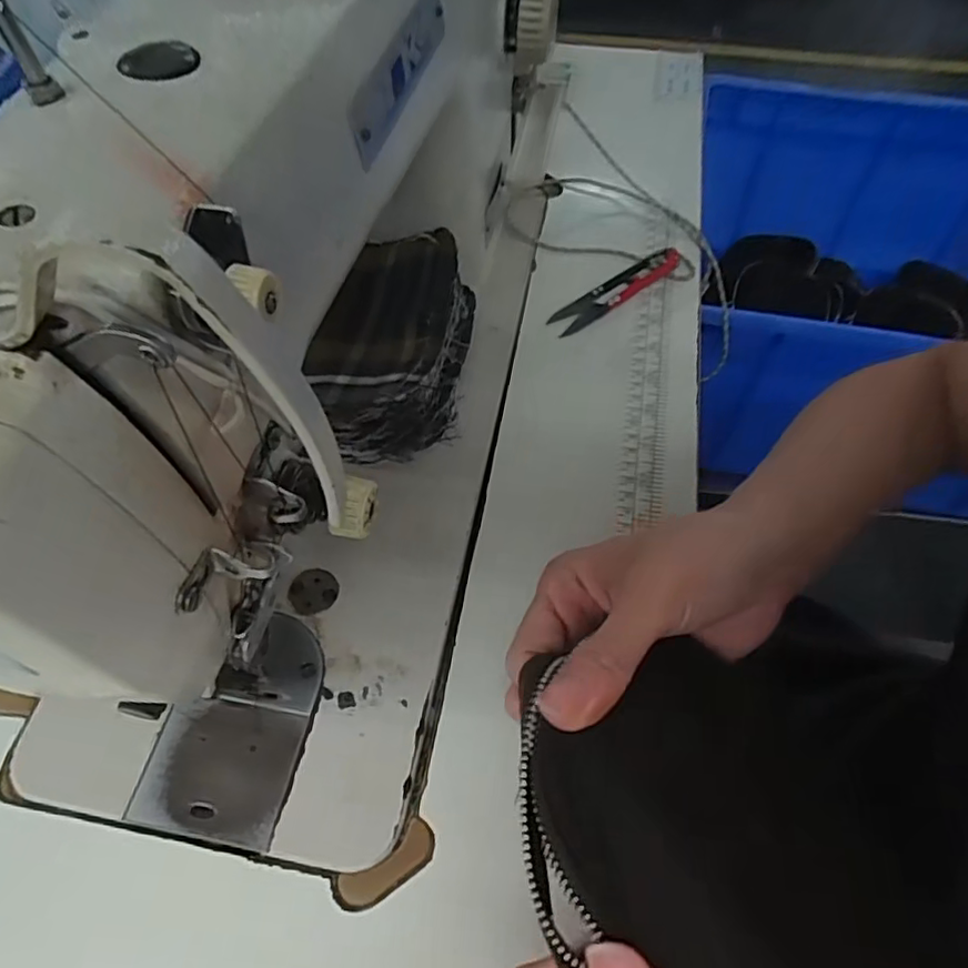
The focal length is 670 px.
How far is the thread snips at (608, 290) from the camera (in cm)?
43.6
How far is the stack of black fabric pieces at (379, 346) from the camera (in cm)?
36.4
